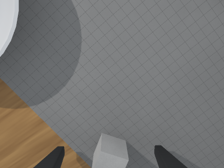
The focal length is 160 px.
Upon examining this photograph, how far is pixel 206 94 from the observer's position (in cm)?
16.8

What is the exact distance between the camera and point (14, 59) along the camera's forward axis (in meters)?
0.153

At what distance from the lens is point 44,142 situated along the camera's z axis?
0.182 meters

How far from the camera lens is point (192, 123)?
17.8 cm

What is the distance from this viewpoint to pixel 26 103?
16.7cm

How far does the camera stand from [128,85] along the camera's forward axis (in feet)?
0.536

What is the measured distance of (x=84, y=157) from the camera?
18.8 centimetres

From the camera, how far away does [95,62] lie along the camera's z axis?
155mm

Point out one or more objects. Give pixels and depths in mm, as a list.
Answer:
- cube [110,158]: 155 mm

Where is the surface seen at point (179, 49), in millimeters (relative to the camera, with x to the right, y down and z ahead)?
(67, -35, 153)

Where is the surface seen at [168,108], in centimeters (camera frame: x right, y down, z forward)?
(6.0, 2.5, 17.2)
